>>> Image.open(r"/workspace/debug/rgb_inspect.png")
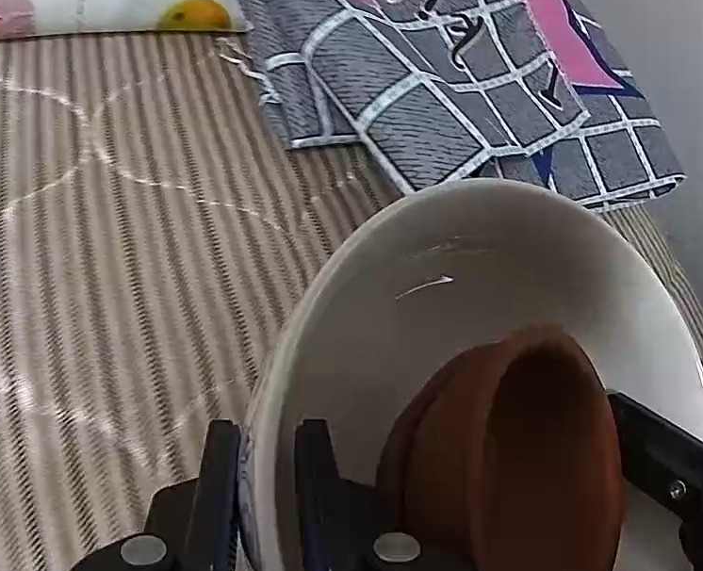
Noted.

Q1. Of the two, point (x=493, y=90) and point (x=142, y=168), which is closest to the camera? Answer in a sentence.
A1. The closer one is point (x=142, y=168).

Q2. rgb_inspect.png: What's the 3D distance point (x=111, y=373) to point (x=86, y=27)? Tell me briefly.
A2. About 18.1 centimeters, straight-line.

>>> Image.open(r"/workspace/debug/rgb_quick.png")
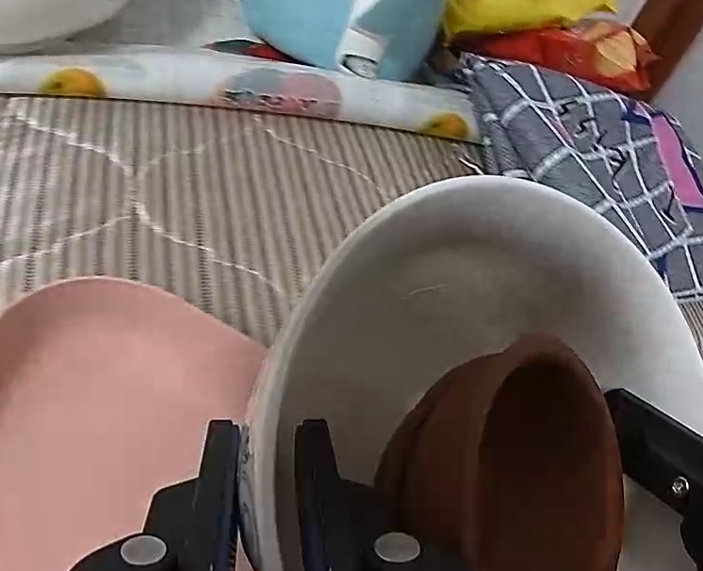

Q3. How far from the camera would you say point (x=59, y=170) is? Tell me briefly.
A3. Close to 26.5 centimeters.

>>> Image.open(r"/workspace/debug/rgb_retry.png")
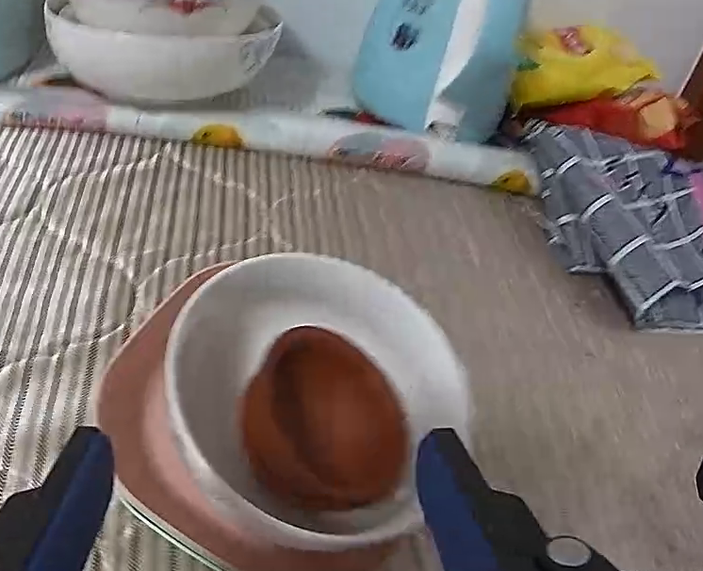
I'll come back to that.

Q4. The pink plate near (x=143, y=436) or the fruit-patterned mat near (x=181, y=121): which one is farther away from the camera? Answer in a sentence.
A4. The more distant is the fruit-patterned mat.

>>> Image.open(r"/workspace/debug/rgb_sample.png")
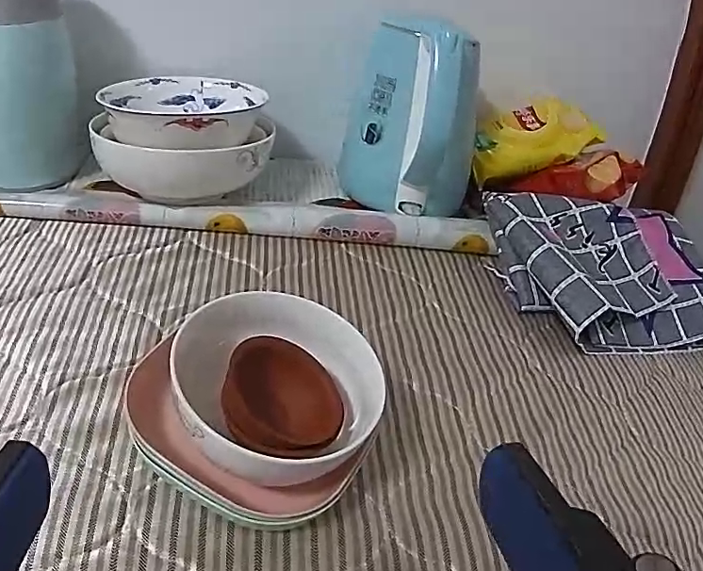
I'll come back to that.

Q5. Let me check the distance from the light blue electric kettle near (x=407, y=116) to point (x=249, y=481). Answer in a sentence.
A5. The distance is about 39.6 centimeters.

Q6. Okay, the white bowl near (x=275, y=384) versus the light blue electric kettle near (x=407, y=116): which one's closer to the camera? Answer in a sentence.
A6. The white bowl is nearer the lens.

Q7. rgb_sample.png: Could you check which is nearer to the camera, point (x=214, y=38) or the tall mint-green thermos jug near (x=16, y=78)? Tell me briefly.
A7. The tall mint-green thermos jug near (x=16, y=78), I think.

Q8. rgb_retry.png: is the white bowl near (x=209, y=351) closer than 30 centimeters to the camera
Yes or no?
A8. yes

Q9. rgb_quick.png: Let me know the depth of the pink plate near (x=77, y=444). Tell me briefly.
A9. Around 17.8 centimeters.

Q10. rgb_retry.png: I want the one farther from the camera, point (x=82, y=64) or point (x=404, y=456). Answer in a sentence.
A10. Point (x=82, y=64) is further away.

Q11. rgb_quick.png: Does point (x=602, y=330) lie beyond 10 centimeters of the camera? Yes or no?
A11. yes

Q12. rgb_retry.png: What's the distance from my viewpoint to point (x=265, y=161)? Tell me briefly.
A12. Around 42.3 centimeters.

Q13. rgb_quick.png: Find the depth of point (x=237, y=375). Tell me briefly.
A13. Estimated at 20.2 centimeters.

